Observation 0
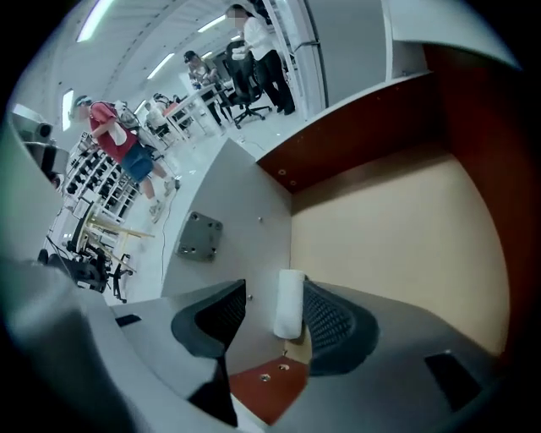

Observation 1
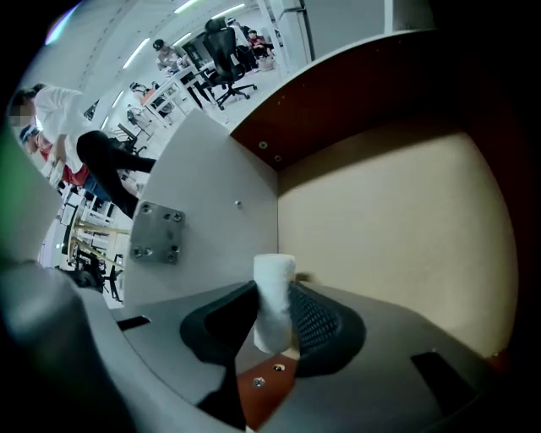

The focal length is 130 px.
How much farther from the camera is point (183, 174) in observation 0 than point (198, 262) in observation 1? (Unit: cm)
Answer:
155.7 cm
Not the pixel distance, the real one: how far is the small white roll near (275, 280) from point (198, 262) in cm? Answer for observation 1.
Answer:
Roughly 6.3 cm
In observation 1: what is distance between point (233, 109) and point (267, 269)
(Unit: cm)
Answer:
Roughly 206.7 cm
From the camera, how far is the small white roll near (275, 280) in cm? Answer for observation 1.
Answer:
Roughly 10.0 cm
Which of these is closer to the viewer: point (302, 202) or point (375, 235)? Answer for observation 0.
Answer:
Point (375, 235)
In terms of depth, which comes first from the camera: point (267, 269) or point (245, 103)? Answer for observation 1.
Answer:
Point (267, 269)
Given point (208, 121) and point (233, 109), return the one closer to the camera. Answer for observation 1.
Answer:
Point (208, 121)
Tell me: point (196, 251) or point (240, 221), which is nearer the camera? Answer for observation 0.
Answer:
Point (196, 251)
